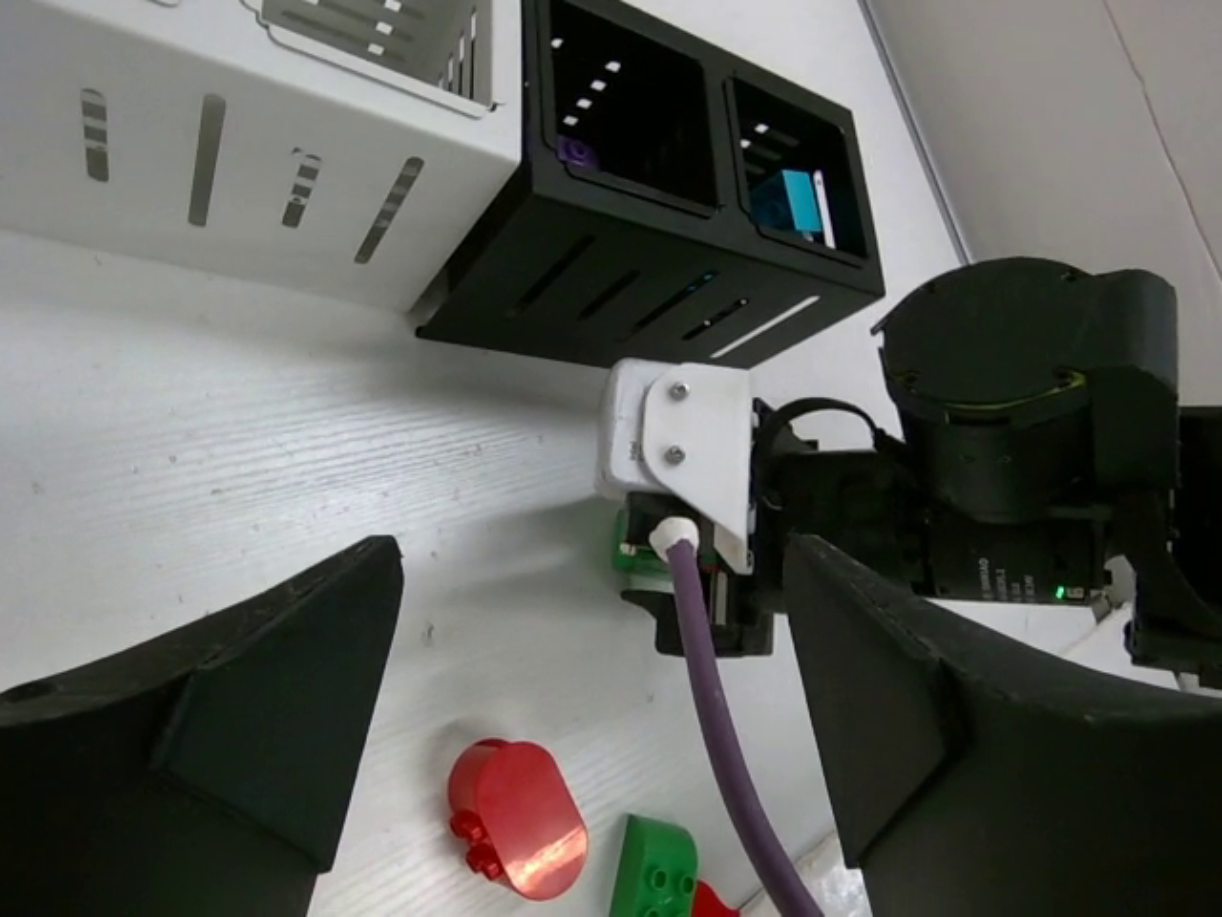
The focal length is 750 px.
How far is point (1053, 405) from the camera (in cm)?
18.4
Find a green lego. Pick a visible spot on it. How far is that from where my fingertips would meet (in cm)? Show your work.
Where the fingertips would meet: at (587, 550), depth ≈ 14.9 cm
Green lego: at (655, 879), depth ≈ 33.6 cm
Forward = object depth − fingertip depth = 33.6 − 14.9 = 18.7 cm
Right of the fingertips ≈ 2.4 cm
Down from the fingertips ≈ 16.9 cm
Distance = √(forward² + right² + down²) = √(18.7² + 2.4² + 16.9²) = 25.3 cm
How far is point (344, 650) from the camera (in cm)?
12.1
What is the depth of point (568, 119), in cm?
35.0
